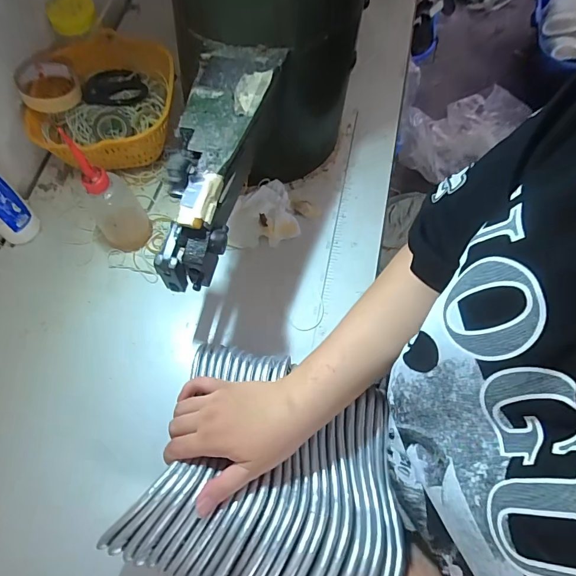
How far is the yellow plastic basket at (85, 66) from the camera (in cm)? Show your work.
Endpoints: (22, 98), (173, 98)
Real span ≈ 22.7 cm
Apparent span = 173 − 22 = 151 px
Focal length ≈ 370 px
Depth = focal length × real span / apparent span = 370 × 22.7 / 151 = 55.6 cm
